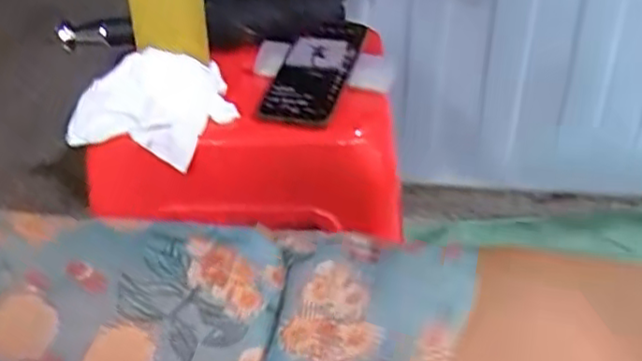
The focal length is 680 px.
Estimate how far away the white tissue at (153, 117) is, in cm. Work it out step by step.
Edges: (92, 82), (240, 116)
True size ≈ 14.8 cm
Size in pixels = √((240 − 92)² + (116 − 82)²) = 152 px
Depth = focal length × true size / size in pixels = 680 × 14.8 / 152 = 66.2 cm
